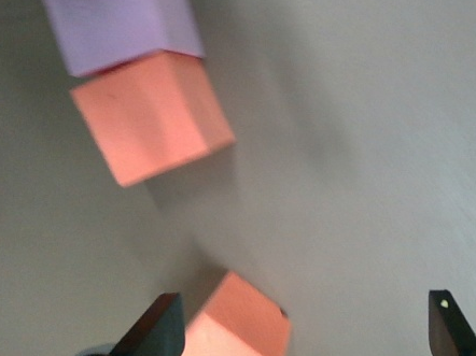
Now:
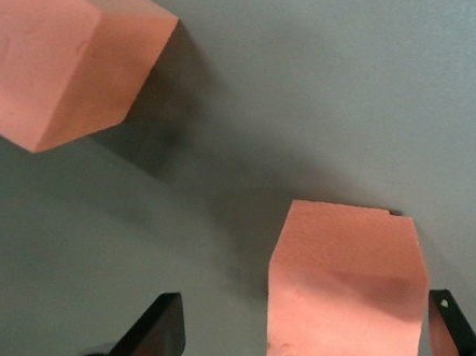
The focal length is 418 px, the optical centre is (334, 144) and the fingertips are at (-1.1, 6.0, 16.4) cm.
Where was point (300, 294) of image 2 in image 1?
[209, 340]
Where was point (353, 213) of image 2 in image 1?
[261, 302]
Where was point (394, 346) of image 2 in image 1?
out of view
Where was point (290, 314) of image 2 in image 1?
[197, 347]
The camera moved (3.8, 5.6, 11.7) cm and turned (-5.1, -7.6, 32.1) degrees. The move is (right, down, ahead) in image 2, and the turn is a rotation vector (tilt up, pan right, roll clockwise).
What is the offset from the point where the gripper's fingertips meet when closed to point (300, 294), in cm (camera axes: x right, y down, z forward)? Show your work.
Same point in image 1: (209, 340)
Lens distortion: small
Corrected for the turn = (209, 340) rotated by (5.1, 7.6, -32.1) degrees = (374, 315)
Parallax in x = 374 - 300 = 74 px
Pixels from centre = 374 - 334 = 40 px
Depth = (focal length * move right - pixels from centre * move ahead) / parallax = (418 * 3.8 - 40 * 11.7) / 74 = (1588.4 - 468) / 74 = 1120.4 / 74 = 15.1 cm
Right of the camera = (x - centre x) * depth / focal length = (300 - 334) * 15.1 / 418 = -1.2 cm
Down from the camera = (y - centre y) * depth / focal length = (294 - 144) * 15.1 / 418 = 5.4 cm
From the fingertips = (right, down, depth) - fingertips = (-1.2, 5.4, 15.1) - (-1.1, 6.0, 16.4) = (-0.1, -0.6, -1.3) cm
Between the fingers? yes
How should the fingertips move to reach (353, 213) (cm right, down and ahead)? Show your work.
Same point in image 1: (261, 302)
Lens distortion: small
Corrected for the turn = (261, 302) rotated by (5.1, 7.6, -32.1) degrees = (397, 262)
Parallax in y = 262 - 213 = 49 px
Pixels from centre = 262 - 144 = 118 px
Depth = (focal length * move down - pixels from centre * move ahead) / parallax = (418 * 5.6 - 118 * 11.7) / 49 = (2340.8 - 1380.6) / 49 = 960.2 / 49 = 19.6 cm
Right of the camera = (x - centre x) * depth / focal length = (353 - 334) * 19.6 / 418 = 0.9 cm
Down from the camera = (y - centre y) * depth / focal length = (213 - 144) * 19.6 / 418 = 3.2 cm
From the fingertips = (right, down, depth) - fingertips = (0.9, 3.2, 19.6) - (-1.1, 6.0, 16.4) = (2.0, -2.8, 3.2) cm
Between the fingers? no
